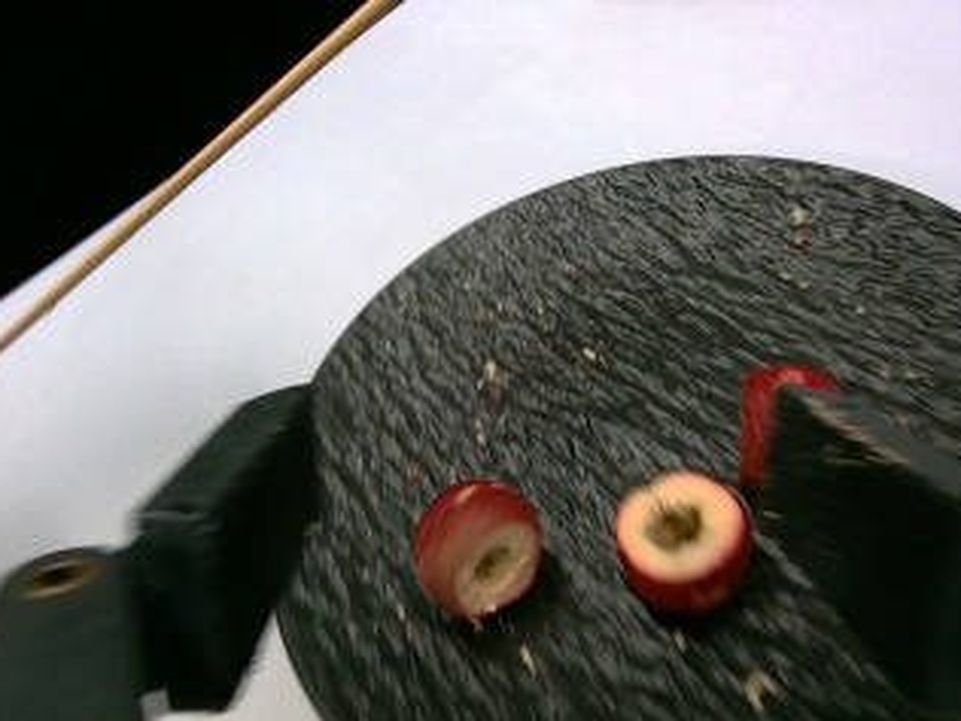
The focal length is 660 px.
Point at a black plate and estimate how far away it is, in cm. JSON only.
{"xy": [634, 284], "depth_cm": 21.6}
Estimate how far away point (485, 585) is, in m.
0.155
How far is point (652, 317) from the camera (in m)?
0.206
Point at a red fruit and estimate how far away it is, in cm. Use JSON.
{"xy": [475, 543], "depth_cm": 14.9}
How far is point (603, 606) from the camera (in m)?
0.156
